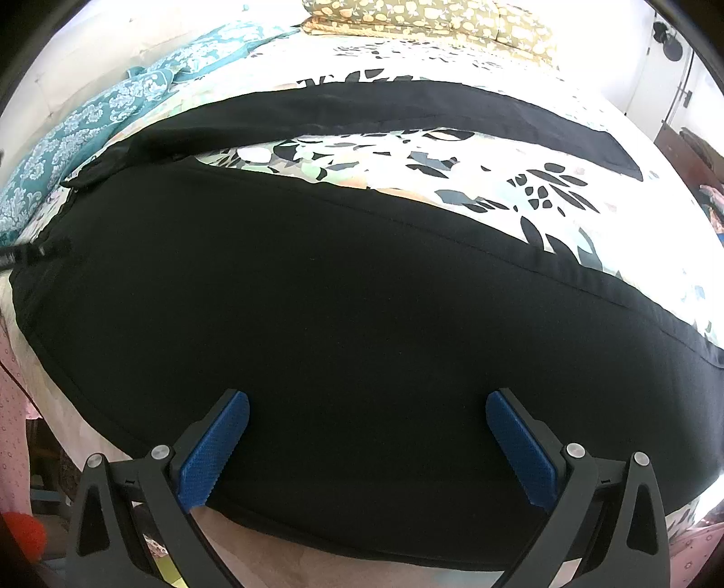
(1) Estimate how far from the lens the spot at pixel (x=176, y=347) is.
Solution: About 11.2cm.
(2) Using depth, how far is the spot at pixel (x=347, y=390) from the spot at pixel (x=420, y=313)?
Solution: About 4.5cm.
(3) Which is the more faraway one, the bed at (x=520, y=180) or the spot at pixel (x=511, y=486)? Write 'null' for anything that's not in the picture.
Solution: The bed at (x=520, y=180).
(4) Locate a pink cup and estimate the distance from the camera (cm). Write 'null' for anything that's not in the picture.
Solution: null
